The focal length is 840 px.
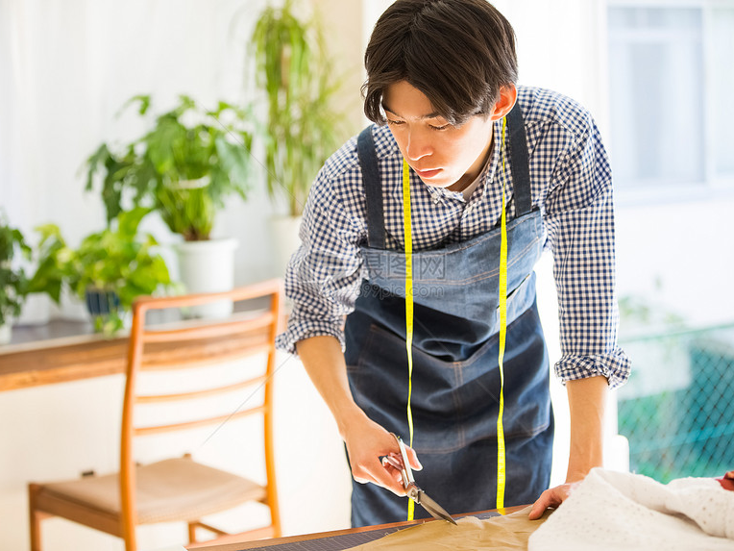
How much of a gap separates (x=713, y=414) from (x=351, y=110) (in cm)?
181

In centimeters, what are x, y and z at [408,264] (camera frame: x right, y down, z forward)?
(6, -1, 113)

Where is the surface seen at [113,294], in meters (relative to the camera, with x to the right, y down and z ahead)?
(-0.61, 0.05, 2.04)

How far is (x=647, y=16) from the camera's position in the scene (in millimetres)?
3049

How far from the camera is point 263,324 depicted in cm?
183

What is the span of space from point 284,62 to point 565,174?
4.55 ft

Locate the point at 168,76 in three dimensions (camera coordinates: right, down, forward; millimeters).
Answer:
(-564, -565, 2404)

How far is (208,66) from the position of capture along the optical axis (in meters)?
2.46

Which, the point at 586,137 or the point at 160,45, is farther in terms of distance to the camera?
the point at 160,45

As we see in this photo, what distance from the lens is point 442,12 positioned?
2.93 ft

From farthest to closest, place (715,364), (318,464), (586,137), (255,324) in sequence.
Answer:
(715,364) > (318,464) > (255,324) > (586,137)

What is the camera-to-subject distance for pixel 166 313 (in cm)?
227

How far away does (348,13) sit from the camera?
2.45 metres

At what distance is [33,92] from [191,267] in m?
0.63

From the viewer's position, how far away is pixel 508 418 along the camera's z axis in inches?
46.7

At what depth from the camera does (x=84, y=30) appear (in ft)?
7.42

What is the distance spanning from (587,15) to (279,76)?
0.86 m

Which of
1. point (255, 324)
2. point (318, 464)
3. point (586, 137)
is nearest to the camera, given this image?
point (586, 137)

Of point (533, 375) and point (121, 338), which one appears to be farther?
point (121, 338)

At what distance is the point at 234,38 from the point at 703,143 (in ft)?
5.92

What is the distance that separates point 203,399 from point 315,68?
1005 millimetres

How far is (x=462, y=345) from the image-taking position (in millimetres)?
1192
